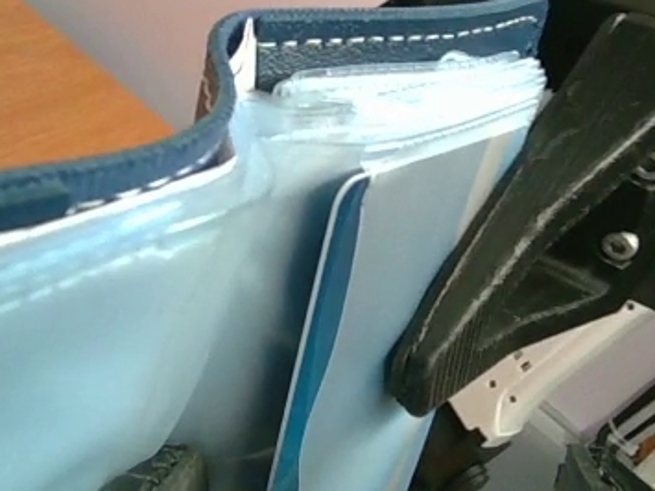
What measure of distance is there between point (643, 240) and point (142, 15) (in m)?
0.819

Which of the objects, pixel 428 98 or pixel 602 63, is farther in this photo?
pixel 602 63

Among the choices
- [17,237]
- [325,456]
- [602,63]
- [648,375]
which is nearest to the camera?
[17,237]

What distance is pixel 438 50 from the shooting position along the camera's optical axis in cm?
9.4

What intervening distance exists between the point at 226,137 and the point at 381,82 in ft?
0.081

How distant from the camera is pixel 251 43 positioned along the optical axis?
75 mm

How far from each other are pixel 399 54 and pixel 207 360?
4.3 centimetres

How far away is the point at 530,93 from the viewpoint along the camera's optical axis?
11.0 centimetres

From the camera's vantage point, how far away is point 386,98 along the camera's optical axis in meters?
0.084

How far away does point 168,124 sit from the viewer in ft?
2.976

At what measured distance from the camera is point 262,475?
0.097m

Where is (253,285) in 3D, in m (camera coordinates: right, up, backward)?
(-0.008, -0.004, -0.077)

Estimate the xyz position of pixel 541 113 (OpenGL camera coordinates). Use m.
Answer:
(0.037, 0.023, -0.121)

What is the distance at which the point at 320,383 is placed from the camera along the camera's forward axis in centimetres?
8.8

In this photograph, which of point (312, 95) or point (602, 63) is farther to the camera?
point (602, 63)

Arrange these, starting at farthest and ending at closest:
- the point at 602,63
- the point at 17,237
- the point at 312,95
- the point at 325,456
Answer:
the point at 602,63 > the point at 325,456 > the point at 312,95 > the point at 17,237

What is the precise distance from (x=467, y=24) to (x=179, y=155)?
51 mm

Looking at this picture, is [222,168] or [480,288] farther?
[480,288]

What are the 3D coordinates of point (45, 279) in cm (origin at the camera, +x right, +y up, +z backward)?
(-2.2, -0.3, -5.7)

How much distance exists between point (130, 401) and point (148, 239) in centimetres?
1.9

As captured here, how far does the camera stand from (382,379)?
104mm

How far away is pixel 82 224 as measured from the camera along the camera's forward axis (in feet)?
0.191

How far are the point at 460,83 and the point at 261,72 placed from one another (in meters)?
0.032
